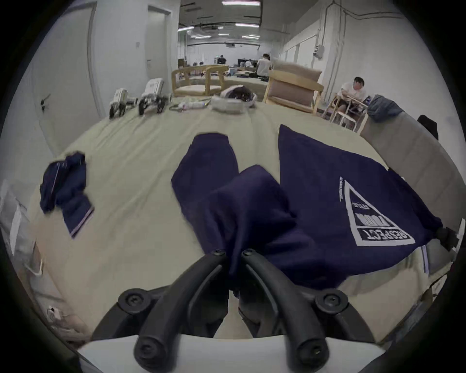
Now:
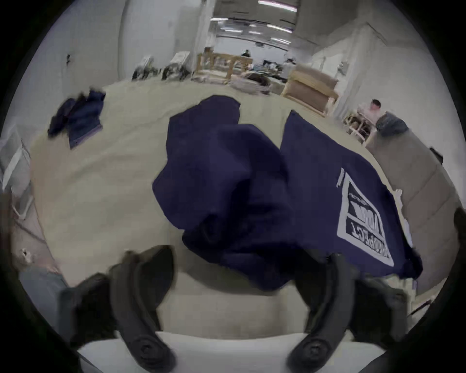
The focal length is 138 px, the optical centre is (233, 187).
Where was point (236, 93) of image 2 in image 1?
[221, 118]
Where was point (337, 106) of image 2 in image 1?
[322, 94]
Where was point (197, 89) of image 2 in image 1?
[180, 124]
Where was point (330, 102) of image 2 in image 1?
[316, 94]
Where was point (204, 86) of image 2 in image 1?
[185, 116]
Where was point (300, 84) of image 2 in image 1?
[281, 83]
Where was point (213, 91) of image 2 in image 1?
[196, 125]
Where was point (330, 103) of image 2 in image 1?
[315, 95]
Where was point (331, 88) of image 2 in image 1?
[314, 80]
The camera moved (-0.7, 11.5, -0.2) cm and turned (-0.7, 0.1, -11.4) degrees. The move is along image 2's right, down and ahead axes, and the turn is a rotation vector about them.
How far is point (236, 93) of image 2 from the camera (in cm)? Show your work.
Match in image 1: (221, 118)
Lens distortion: too large to triangulate
Estimated depth ≈ 44.5 cm
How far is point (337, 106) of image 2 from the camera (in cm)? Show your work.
Match in image 1: (322, 94)
Lens distortion: too large to triangulate
Estimated depth ≈ 233.4 cm
